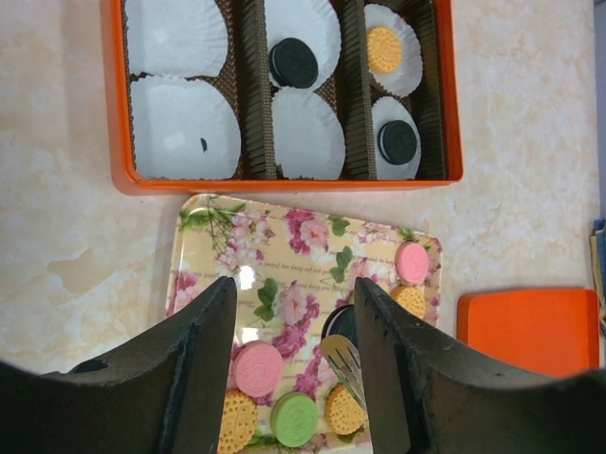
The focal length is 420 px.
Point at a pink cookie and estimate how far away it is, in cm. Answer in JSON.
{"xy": [260, 363], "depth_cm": 34.8}
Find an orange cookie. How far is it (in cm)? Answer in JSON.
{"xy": [384, 48], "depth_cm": 42.8}
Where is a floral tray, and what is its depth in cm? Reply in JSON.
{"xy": [294, 252], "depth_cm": 37.7}
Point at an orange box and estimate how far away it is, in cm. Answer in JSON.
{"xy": [135, 185], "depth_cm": 26.6}
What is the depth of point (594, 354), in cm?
65.5
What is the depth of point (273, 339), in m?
0.362
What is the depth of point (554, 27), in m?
0.634
